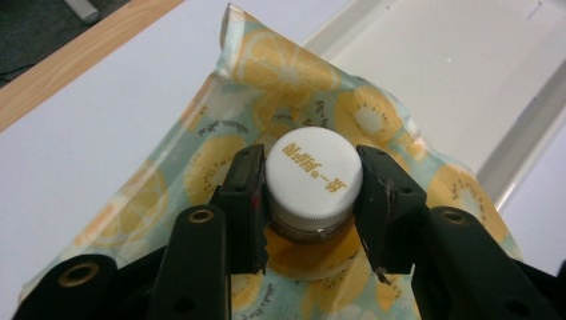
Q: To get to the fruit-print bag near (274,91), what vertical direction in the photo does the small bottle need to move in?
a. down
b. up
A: b.
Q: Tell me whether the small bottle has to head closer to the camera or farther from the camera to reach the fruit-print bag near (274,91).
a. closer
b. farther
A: b.
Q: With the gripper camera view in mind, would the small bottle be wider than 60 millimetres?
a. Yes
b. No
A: b.
